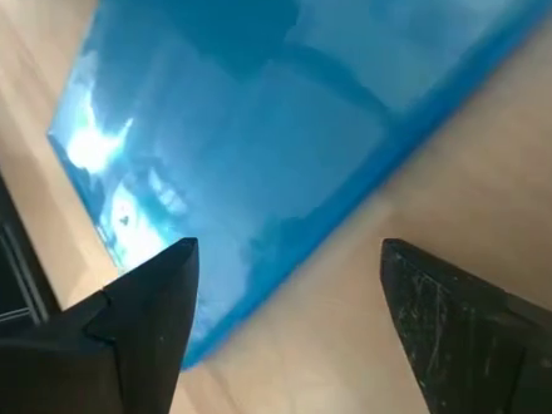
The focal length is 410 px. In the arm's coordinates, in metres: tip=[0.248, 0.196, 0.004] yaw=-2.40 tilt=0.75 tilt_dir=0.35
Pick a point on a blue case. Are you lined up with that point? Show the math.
Blue case: at (267, 78)
Where the gripper would land if it went straight down: (327, 249)
Error right in the image ≈ -0.021 m
Error up in the image ≈ 0.051 m
Image right, in the arm's axes = (cos(yaw), sin(yaw)) = (cos(-2.40), sin(-2.40)) = (-0.737, -0.675)
Image up, in the arm's axes = (-sin(yaw), cos(yaw)) = (0.675, -0.737)
Move = error right × image right + error up × image up = -0.021 × (-0.737, -0.675) + 0.051 × (0.675, -0.737) = (0.050, -0.023) m
Target = tip + move = (0.248, 0.196) + (0.050, -0.023) = (0.298, 0.173) m
Distance to move = √(0.050² + (-0.023)²) = 0.055 m
Lined up (within 0.02 m)? 0.055 ≥ 0.02, so no
